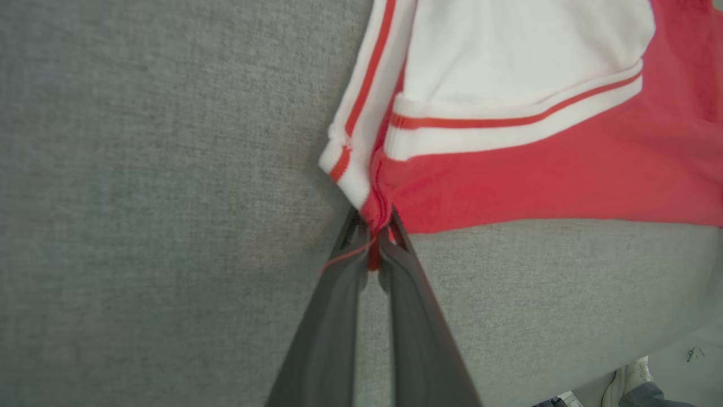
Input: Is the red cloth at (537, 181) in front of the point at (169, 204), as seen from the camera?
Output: No
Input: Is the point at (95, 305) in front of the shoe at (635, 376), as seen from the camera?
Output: Yes
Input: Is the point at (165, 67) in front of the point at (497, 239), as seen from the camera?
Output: Yes
